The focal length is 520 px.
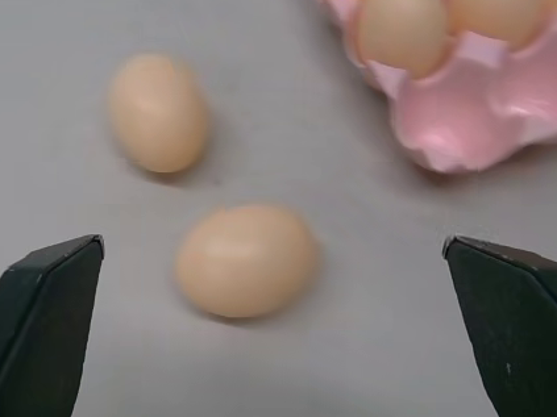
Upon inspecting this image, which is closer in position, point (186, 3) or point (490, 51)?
point (490, 51)

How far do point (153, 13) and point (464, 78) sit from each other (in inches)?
5.79

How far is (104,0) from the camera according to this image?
254 mm

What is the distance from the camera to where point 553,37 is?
228 mm

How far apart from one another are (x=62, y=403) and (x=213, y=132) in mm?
158

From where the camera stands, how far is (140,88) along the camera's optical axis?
0.182 metres

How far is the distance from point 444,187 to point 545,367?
152 millimetres

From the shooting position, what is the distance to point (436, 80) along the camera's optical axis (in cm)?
22.0

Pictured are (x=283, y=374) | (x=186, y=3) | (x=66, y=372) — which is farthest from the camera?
(x=186, y=3)

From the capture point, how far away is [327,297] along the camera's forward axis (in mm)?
186

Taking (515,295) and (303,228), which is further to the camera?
(303,228)

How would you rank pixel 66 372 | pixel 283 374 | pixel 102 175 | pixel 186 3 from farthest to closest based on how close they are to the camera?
pixel 186 3 > pixel 102 175 > pixel 283 374 > pixel 66 372

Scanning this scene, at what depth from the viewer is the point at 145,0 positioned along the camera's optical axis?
258 millimetres

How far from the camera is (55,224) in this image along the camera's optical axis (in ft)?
0.611

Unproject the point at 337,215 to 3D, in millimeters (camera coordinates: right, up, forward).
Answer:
(23, -3, 207)

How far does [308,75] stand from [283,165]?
0.176 ft

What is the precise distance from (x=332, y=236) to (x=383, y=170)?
41 millimetres

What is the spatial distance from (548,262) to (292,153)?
0.144 meters

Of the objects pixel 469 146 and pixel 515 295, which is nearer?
pixel 515 295

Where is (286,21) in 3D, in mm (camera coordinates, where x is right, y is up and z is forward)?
(4, 93, 263)

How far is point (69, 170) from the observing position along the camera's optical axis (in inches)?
7.85

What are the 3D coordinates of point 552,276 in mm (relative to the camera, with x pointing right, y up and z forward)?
(40, -10, 80)

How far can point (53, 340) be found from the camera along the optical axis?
0.232 ft
